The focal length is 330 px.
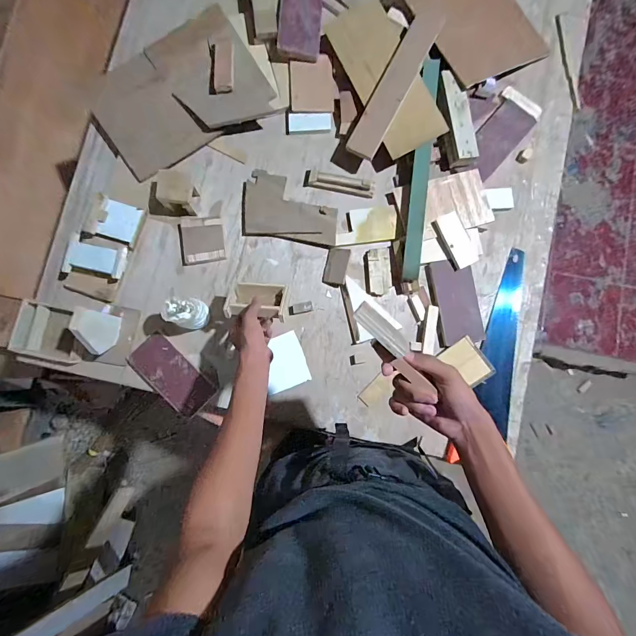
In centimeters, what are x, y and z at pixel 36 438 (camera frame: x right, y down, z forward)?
(-119.3, 50.9, 140.8)

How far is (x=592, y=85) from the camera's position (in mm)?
1471

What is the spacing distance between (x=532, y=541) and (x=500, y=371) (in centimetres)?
43.3

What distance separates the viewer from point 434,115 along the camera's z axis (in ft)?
2.439

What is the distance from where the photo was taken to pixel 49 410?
139.4 centimetres

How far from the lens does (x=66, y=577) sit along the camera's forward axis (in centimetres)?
128.7

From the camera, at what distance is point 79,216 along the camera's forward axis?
758 mm

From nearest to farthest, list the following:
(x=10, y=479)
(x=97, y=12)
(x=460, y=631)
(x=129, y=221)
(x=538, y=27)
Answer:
1. (x=460, y=631)
2. (x=129, y=221)
3. (x=538, y=27)
4. (x=97, y=12)
5. (x=10, y=479)

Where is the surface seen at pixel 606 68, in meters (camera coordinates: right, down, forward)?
(1.284, -1.108, 1.476)

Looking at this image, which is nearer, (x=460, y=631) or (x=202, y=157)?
(x=460, y=631)

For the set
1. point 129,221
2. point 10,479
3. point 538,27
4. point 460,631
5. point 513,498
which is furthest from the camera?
point 10,479

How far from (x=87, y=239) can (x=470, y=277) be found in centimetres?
87.1

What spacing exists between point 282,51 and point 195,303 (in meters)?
0.627

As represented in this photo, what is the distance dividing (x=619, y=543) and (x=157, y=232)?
203.8 cm

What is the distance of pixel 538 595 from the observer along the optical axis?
1.121 ft

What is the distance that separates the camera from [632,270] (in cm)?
137.7

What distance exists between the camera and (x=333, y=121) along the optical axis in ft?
2.618

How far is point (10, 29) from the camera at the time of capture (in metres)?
1.018

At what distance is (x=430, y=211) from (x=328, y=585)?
716 millimetres

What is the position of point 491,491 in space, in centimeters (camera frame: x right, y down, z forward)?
(20.3, 20.3, 38.9)

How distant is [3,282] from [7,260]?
7.3 cm

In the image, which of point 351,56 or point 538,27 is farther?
point 538,27

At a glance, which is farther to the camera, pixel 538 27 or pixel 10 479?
pixel 10 479
